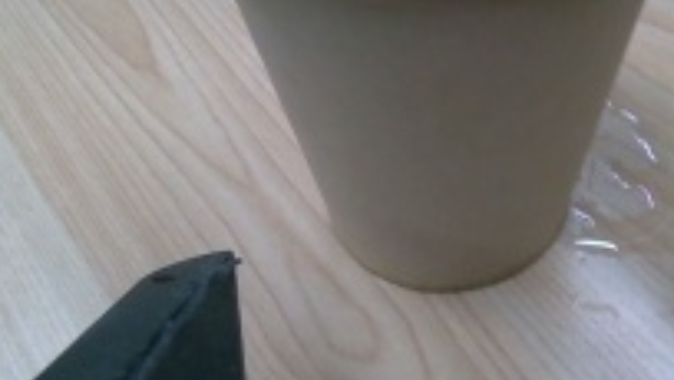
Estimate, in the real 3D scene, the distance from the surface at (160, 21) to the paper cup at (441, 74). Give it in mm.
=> 139 mm
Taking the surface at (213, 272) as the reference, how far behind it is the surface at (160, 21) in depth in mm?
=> 133 mm
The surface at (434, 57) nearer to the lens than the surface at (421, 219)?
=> yes
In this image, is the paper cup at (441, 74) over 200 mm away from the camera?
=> no
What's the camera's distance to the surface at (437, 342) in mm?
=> 139 mm
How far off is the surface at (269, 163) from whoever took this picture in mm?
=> 174 mm
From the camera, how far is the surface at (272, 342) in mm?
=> 145 mm
